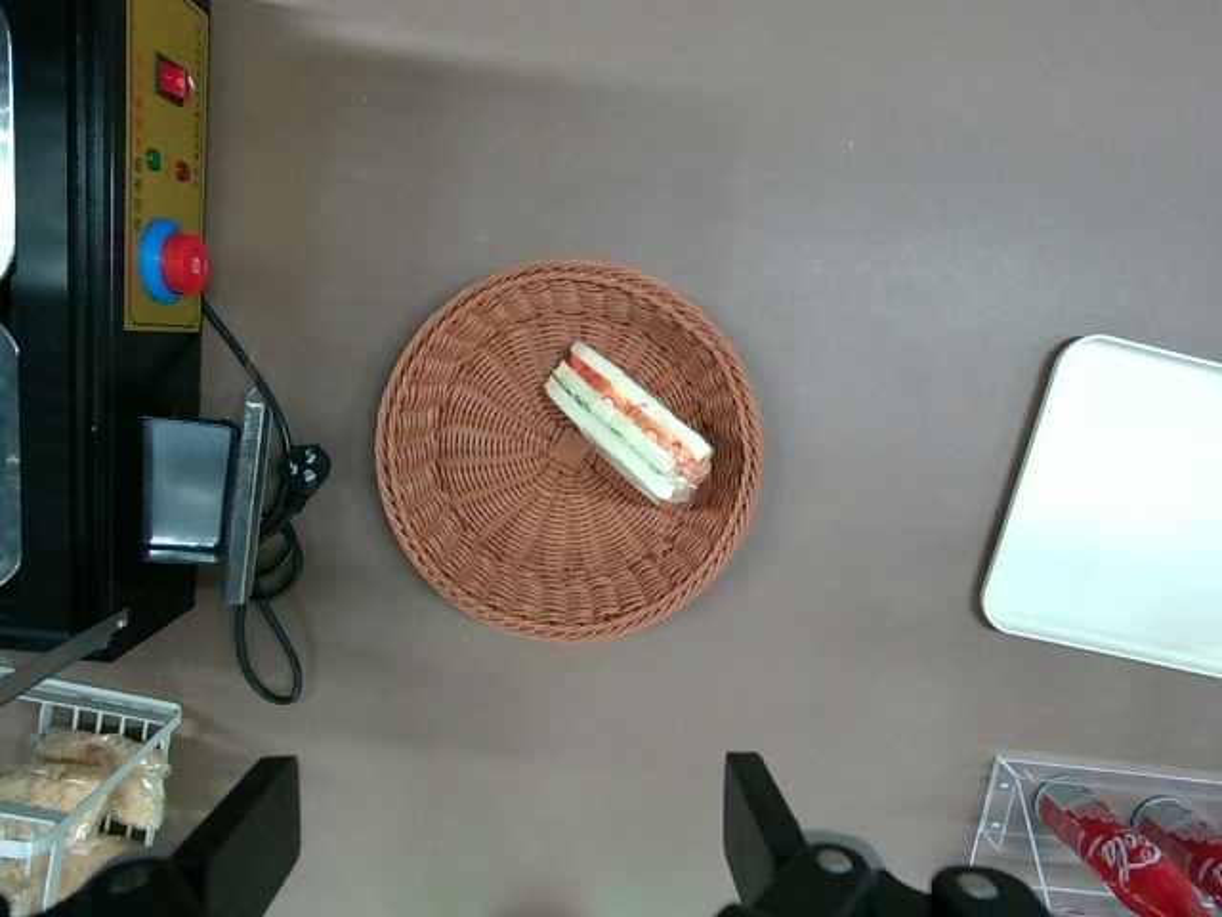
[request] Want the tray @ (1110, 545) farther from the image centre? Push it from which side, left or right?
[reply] left
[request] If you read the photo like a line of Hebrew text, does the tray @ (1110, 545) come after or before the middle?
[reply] before
